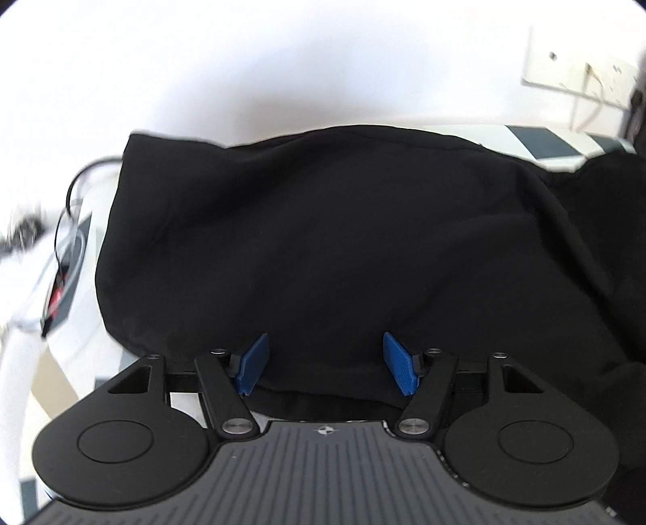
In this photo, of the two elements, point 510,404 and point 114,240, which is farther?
point 114,240

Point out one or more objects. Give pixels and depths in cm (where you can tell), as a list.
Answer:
- black garment (323, 242): 18.7 cm
- patterned table (542, 145): 28.8 cm
- cord (601, 93)

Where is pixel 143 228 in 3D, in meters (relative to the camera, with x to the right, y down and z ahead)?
(-0.136, -0.029, 0.193)

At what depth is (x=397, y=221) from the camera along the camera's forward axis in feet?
0.63

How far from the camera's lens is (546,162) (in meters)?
0.27

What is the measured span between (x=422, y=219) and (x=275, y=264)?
0.10m

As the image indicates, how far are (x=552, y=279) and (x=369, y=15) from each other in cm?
29.5

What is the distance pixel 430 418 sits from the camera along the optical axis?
6.1cm

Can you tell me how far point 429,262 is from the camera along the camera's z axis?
178 millimetres

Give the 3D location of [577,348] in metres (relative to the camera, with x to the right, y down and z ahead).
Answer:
(0.164, 0.053, 0.140)

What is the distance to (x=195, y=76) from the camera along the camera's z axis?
24.9 centimetres

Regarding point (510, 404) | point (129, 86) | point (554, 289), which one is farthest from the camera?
point (129, 86)

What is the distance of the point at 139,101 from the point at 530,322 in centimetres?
41.5

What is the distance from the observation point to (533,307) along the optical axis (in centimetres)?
16.3

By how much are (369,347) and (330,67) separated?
0.916ft

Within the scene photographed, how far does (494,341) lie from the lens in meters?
0.15

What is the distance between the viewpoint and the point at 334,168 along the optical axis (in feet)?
0.70
